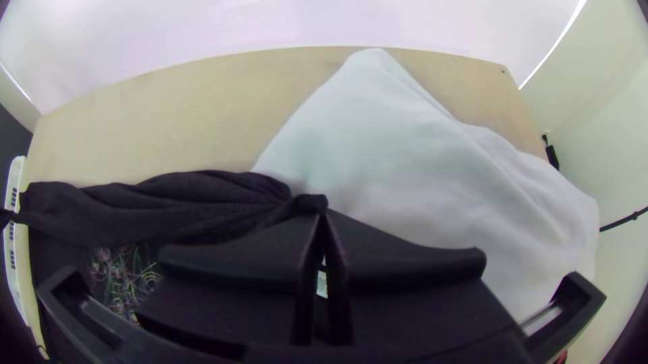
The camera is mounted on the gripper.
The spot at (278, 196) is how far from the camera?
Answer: 15.0 cm
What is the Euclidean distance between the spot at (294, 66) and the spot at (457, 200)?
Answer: 23.5 cm
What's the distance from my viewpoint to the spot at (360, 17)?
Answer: 35.8 cm
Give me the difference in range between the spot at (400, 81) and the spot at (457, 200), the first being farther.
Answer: 4.5 cm
